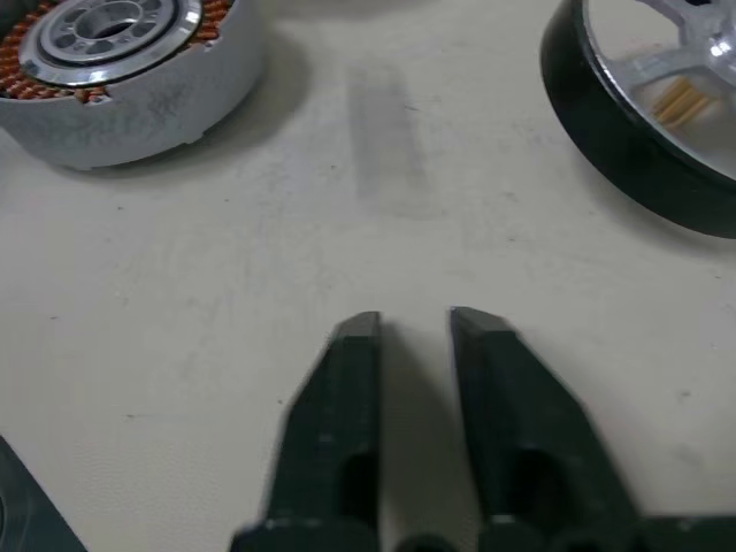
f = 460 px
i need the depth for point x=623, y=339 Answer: 10.6 cm
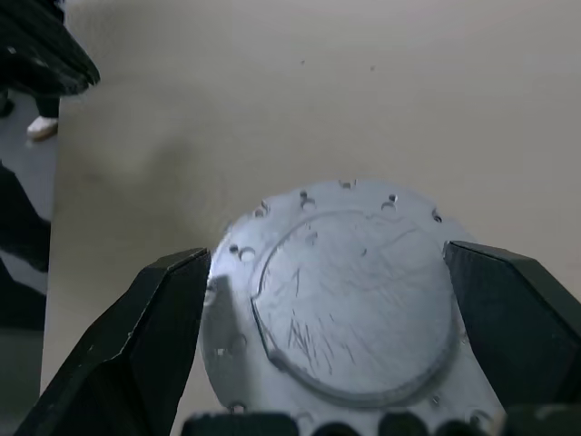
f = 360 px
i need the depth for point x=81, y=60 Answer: 11.8 cm
